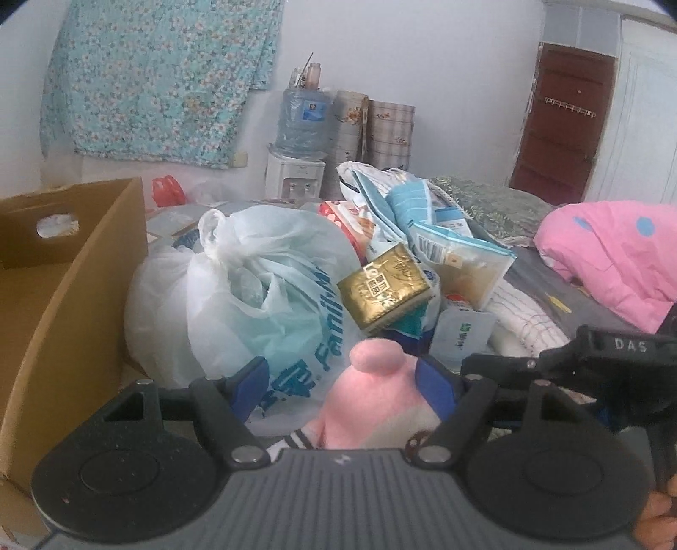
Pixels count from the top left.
the spot at [473, 166] camera range: 2.36 m
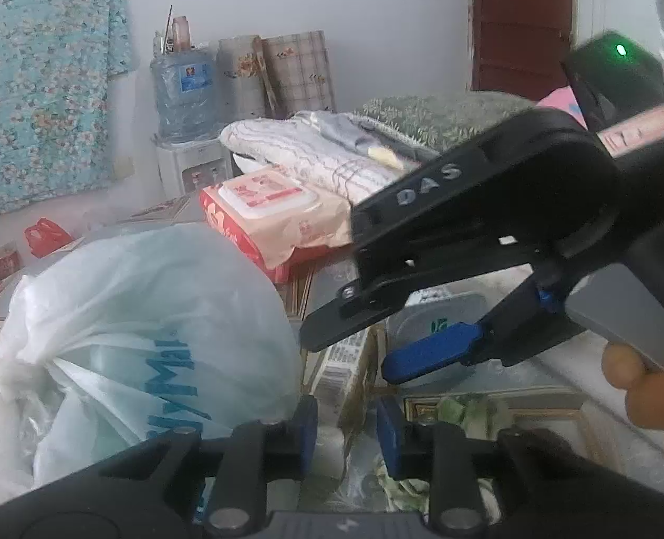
the spot at [529, 350] camera range: 0.18 m
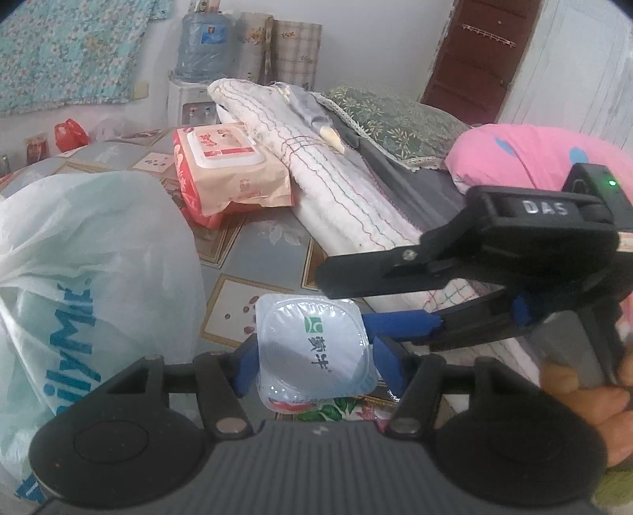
the spot at [237, 336] camera range: 0.21 m
